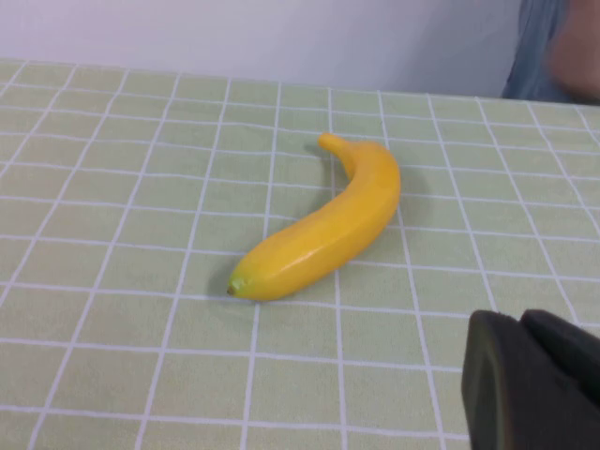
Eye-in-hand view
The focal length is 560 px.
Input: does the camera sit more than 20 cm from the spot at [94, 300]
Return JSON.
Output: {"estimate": true}
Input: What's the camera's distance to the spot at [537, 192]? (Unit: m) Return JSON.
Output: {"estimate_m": 0.429}
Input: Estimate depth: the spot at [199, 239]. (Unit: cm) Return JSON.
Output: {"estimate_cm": 38.0}
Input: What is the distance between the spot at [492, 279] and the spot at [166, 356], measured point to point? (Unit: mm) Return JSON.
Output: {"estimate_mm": 204}
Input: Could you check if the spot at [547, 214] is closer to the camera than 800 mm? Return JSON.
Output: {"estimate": true}
